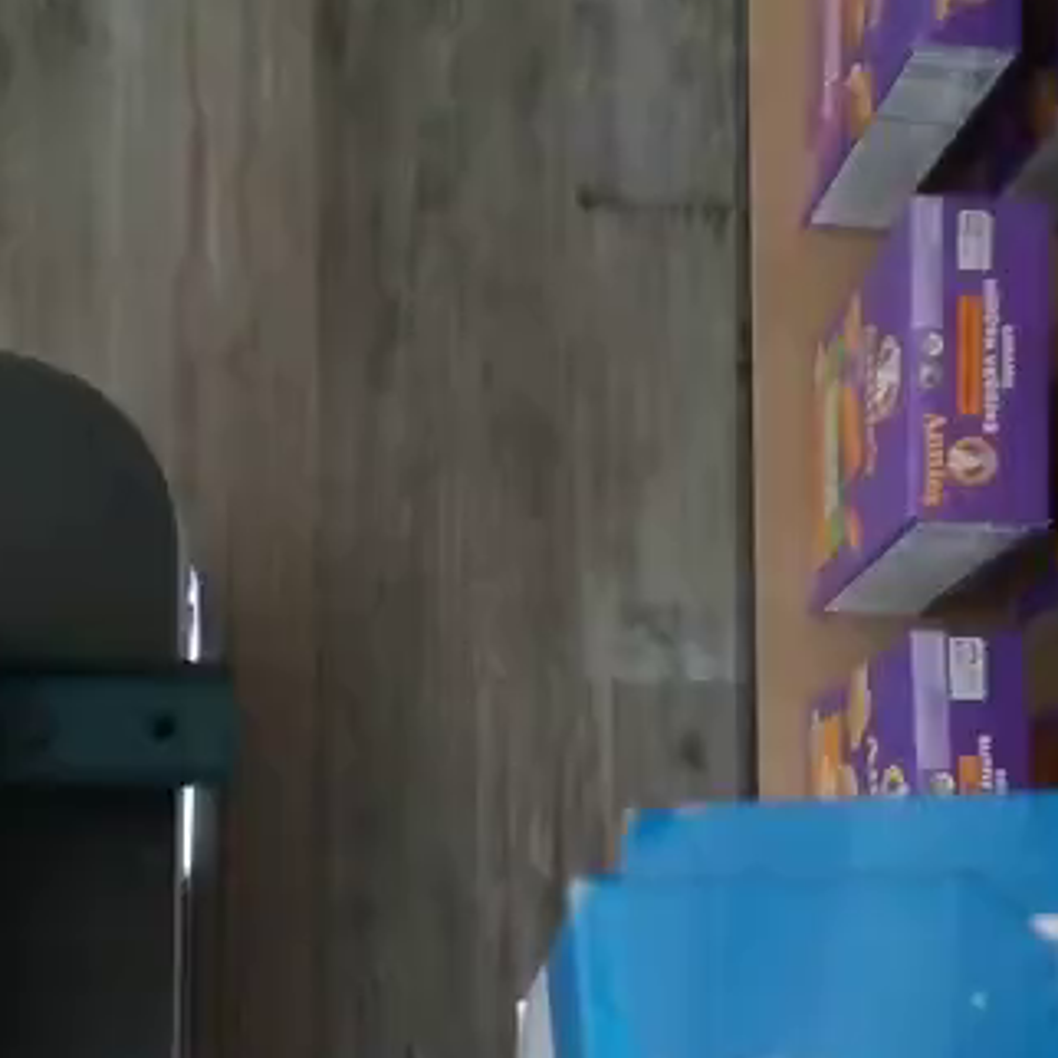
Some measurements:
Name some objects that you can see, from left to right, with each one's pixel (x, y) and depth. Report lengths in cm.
purple snack box: [934, 379], 80.3 cm
purple snack box: [934, 711], 78.4 cm

